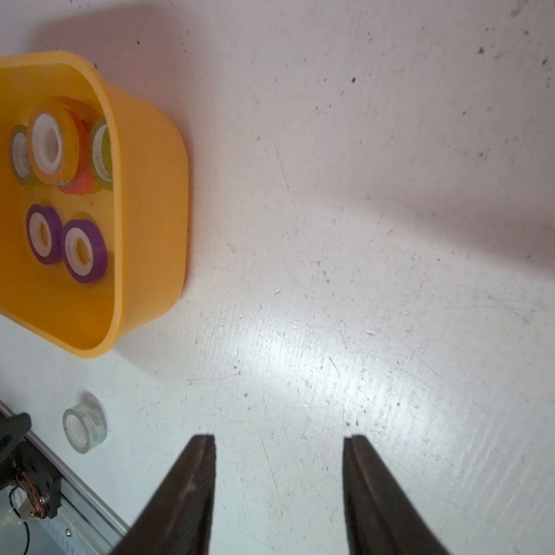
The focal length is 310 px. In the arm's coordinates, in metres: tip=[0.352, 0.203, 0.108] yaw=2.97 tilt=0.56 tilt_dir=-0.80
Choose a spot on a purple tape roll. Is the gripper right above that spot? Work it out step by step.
Purple tape roll: pixel (85, 251)
Where the gripper would land: (364, 347)
Gap right in the picture ≈ -0.254 m
Gap up in the picture ≈ 0.043 m
Picture right, in the arm's axes = (cos(yaw), sin(yaw)) = (cos(2.97), sin(2.97)) = (-0.985, 0.171)
Picture up, in the arm's axes = (-sin(yaw), cos(yaw)) = (-0.171, -0.985)
Move = gap right · picture right + gap up · picture up = -0.254 · (-0.985, 0.171) + 0.043 · (-0.171, -0.985) = (0.243, -0.086) m
New position = tip + move = (0.352, 0.203) + (0.243, -0.086) = (0.595, 0.117) m
Length of the move = √(0.243² + (-0.086)²) = 0.258 m
Lined up (within 0.02 m)? 0.258 ≥ 0.02, so no
